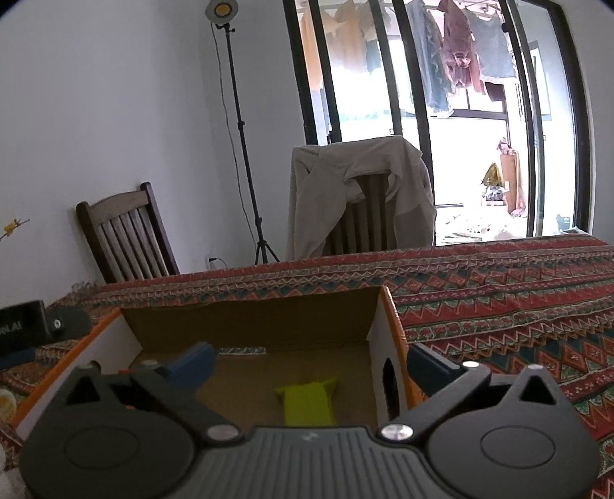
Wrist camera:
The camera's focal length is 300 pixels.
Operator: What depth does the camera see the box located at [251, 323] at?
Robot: The box located at [251, 323] has a depth from the camera of 310 mm.
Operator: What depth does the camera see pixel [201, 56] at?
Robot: Pixel [201, 56] has a depth from the camera of 1583 mm.
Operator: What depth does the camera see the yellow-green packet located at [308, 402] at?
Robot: The yellow-green packet located at [308, 402] has a depth from the camera of 214 mm.
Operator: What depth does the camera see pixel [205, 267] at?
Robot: Pixel [205, 267] has a depth from the camera of 1554 mm.
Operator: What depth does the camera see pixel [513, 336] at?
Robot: Pixel [513, 336] has a depth from the camera of 262 mm.
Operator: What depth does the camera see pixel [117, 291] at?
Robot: Pixel [117, 291] has a depth from the camera of 581 mm.
